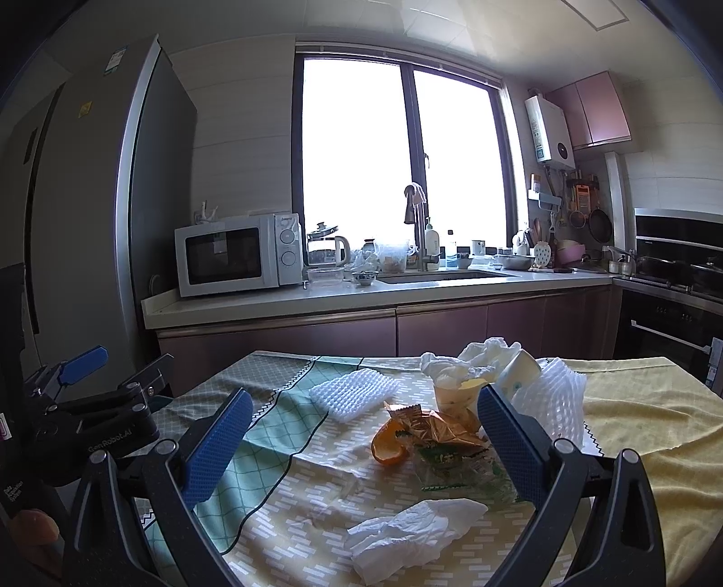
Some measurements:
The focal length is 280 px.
As for the paper cup seen at <457, 393> and the gold wrapper seen at <438, 429>, the farther away is the paper cup.
Comparing the patterned tablecloth seen at <289, 492> with the spot at pixel <342, 323>, the object at greater depth is the spot at pixel <342, 323>.
Of the spot at pixel <144, 288> and the tipped cup seen at <520, 375>, the one sitting further away is the spot at pixel <144, 288>.
Between the spot at pixel <238, 133> and the orange peel seen at <389, 447>, the one lying at greater depth is the spot at pixel <238, 133>.
The gold wrapper seen at <438, 429> and the paper cup seen at <457, 393> sit about 0.054 metres from each other.
The depth of the spot at pixel <410, 443> is 0.237 metres.
